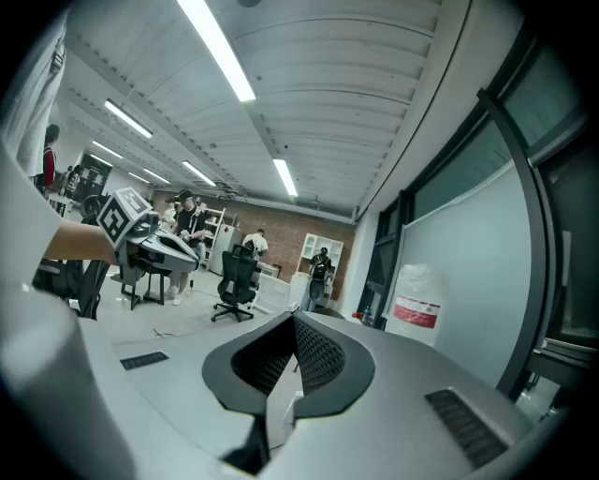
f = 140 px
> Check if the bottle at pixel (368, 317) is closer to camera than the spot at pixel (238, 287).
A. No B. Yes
A. No
